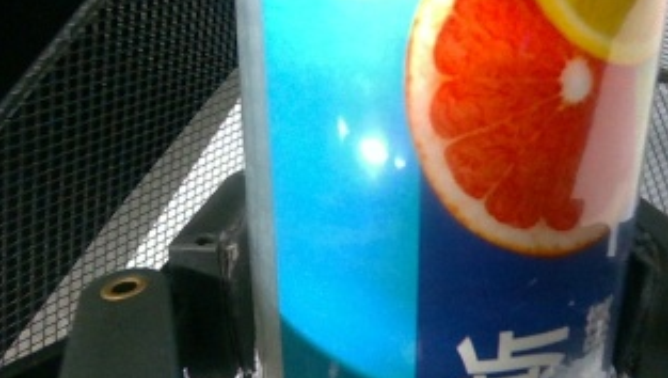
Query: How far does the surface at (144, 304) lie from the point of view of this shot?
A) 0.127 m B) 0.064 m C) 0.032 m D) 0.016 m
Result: B
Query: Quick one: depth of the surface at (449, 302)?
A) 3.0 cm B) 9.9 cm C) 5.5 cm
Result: C
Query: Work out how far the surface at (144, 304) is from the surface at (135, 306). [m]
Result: 0.001 m
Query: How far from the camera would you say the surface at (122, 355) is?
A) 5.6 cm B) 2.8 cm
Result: A
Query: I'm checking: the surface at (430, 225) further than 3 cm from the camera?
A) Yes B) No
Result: A
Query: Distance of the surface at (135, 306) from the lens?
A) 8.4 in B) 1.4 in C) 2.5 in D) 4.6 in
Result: C
